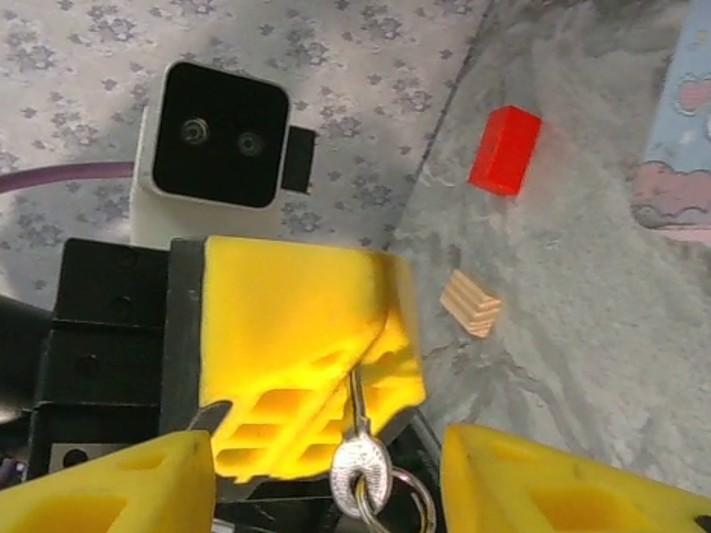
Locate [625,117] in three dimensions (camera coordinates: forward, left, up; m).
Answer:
(0.358, -0.162, 0.090)

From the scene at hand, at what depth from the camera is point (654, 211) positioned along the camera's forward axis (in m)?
0.208

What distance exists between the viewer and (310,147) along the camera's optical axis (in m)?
0.202

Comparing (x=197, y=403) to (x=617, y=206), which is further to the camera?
(x=617, y=206)

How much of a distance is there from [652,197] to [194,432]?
0.183m

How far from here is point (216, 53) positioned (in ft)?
1.995

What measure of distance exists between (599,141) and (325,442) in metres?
0.311

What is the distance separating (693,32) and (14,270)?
0.646 metres

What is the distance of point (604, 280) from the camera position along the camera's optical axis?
330mm

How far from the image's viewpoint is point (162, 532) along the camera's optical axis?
2.69 inches

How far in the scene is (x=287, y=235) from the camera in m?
0.675

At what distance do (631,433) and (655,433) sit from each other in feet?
0.044

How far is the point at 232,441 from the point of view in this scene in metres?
0.122

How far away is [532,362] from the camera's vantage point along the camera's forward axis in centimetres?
36.4

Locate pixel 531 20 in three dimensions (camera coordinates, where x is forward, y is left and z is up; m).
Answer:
(0.517, -0.155, 0.217)

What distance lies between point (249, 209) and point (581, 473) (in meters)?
0.138

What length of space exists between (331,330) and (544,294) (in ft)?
0.969

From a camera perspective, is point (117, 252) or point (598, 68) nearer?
point (117, 252)

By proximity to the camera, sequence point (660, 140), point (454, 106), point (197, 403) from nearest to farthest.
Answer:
point (197, 403) < point (660, 140) < point (454, 106)

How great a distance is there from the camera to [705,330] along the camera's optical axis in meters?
0.263

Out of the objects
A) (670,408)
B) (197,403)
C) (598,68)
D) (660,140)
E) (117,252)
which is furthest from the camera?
(598,68)

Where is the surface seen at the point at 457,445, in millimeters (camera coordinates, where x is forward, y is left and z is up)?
(86, -14, -25)

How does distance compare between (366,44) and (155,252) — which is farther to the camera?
(366,44)
